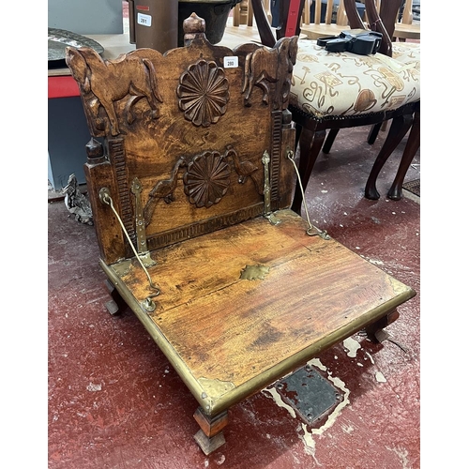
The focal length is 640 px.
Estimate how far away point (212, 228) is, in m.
1.361
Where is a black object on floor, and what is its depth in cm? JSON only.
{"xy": [310, 394], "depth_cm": 123.9}
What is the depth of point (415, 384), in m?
1.282
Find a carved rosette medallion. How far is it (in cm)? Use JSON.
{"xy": [204, 93], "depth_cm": 120.8}
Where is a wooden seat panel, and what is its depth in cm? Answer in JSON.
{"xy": [257, 309], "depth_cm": 117.5}
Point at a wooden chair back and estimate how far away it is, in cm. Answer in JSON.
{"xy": [185, 139], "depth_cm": 123.5}
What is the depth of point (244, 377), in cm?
105.3
